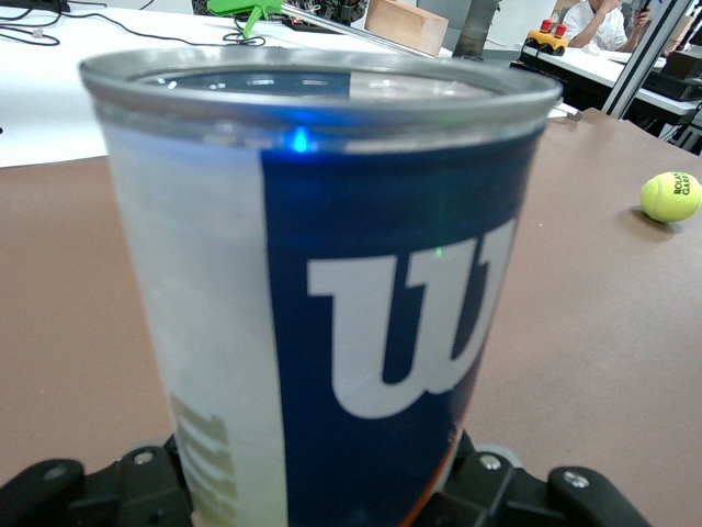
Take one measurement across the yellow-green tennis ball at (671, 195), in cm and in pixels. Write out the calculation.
Physical size ≈ 6.4 cm
Endpoints: (671, 172), (671, 221)
Size in the image = 221 − 172 = 49 px
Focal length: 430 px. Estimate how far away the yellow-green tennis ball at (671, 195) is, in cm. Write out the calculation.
Distance from the camera = focal length × physical size / size in the image = 430 × 6.4 / 49 = 56.2 cm
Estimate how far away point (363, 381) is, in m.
0.075
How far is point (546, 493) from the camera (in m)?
0.105
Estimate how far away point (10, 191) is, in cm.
35.4
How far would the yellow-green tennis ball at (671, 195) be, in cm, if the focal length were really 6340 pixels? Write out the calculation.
Distance from the camera = focal length × physical size / size in the image = 6340 × 6.4 / 49 = 828.1 cm
